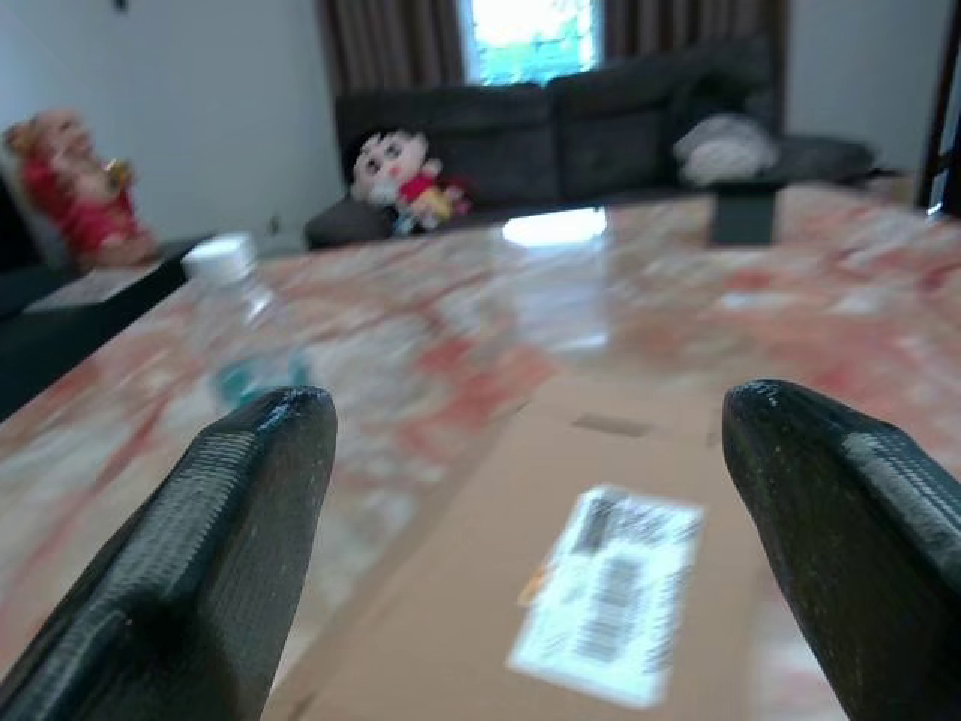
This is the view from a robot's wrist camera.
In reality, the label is 55 millimeters wide.
